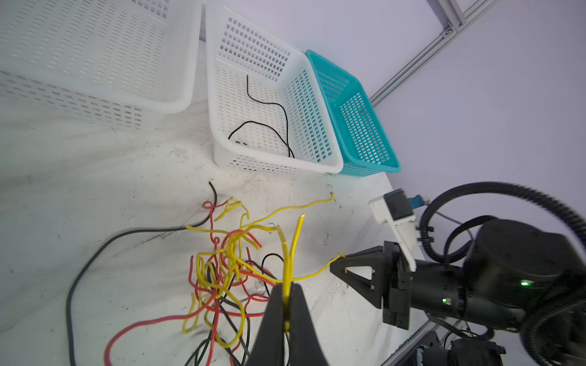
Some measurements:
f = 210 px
Q: Estimate how far the spot at [307, 318] lies from the spot at [179, 325] in the physical scene. Report lengths in cm. Reply in plain English.
A: Around 25 centimetres.
Q: Estimate how far the spot at [137, 38] lies from the spot at [406, 313] in the physical scene. Report lengths in cm. Reply in plain English.
A: Around 58 centimetres.
Q: Estimate how far the spot at [85, 15] lies from the spot at [382, 151] in the physical scene. Report lengths in cm. Reply in plain English.
A: Around 71 centimetres.
Q: In this picture, how far from the camera is the spot at [307, 318]? Report lengths in cm. Reply in plain English.
A: Around 7 centimetres.
Q: Find the distance between the spot at [179, 325] and the camera. Report lengths in cm. Reply in plain English.
A: Depth: 25 centimetres.
Q: is the spot at [382, 151] behind the spot at [406, 313] depth-wise
Write 1 for yes and 0 for no.
A: 1
Q: Give me the depth of the spot at [381, 131]. Report lengths in cm. Reply in plain English.
A: Around 64 centimetres.
